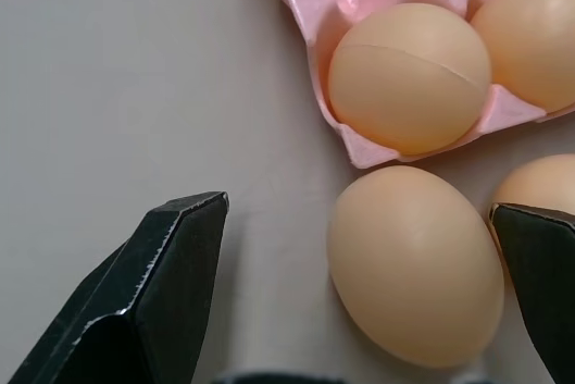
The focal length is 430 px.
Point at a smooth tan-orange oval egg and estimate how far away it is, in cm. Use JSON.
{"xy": [414, 261], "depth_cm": 8.6}
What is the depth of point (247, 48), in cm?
13.9
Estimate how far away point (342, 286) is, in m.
0.099
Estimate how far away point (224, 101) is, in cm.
12.8
